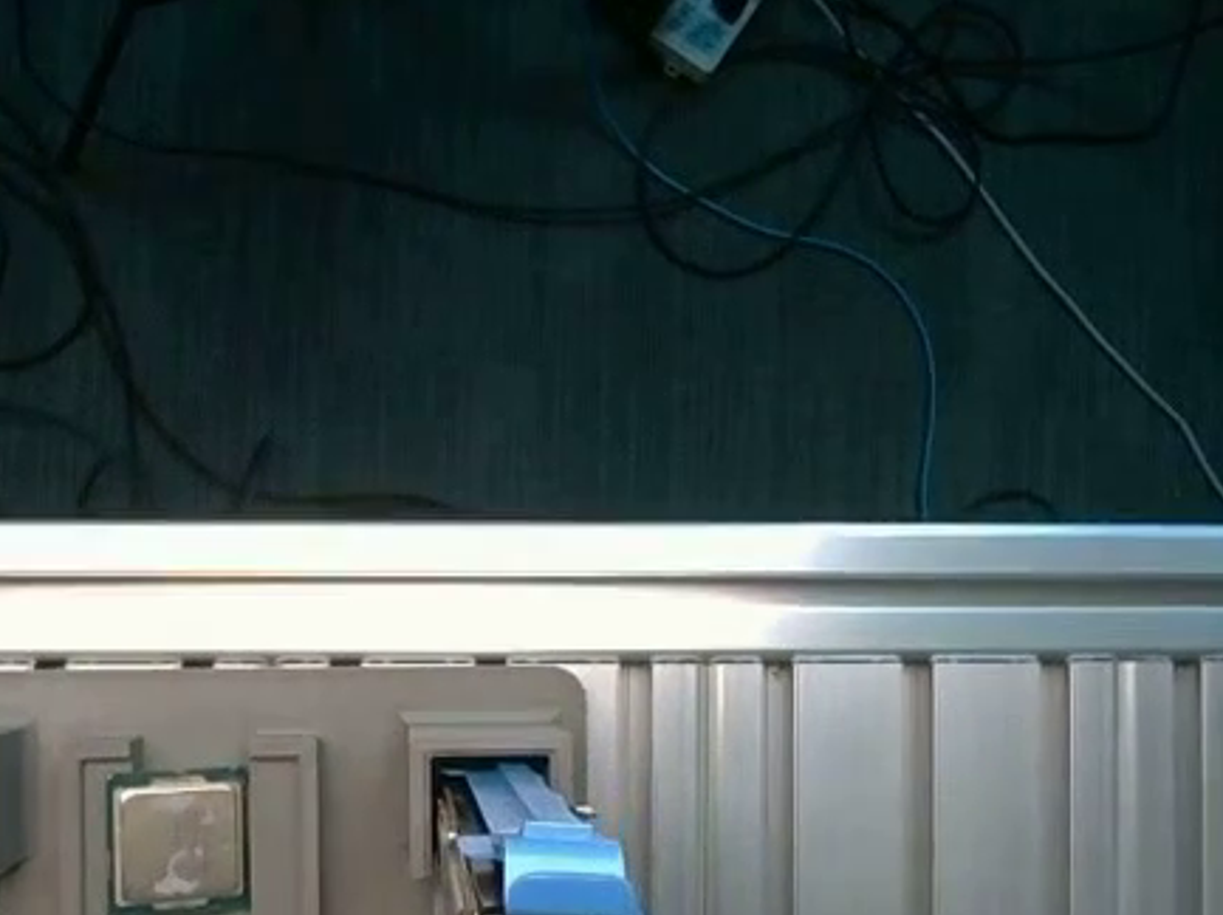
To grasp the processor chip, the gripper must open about 3.2cm.
